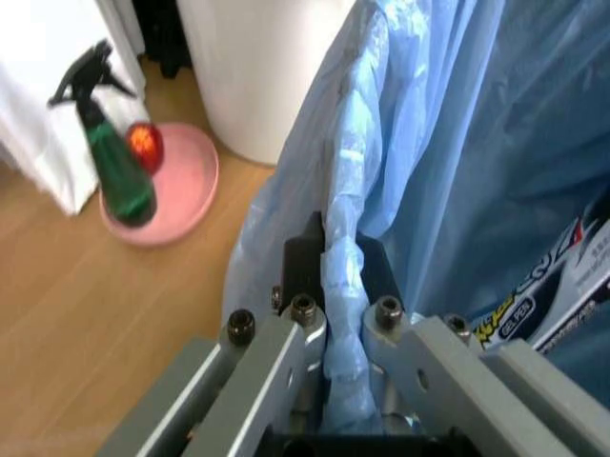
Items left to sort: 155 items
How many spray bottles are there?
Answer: One
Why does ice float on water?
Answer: Ice floats because it is less dense than liquid water.
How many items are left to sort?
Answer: 155 items
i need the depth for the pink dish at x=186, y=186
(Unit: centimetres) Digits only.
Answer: 59.2
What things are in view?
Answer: Green spray bottle, pink plate, red round object, blue plastic bag, gel pen package, white container, gripper
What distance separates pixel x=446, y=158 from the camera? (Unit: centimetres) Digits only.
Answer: 19.0
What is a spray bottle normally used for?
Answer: Spraying liquid
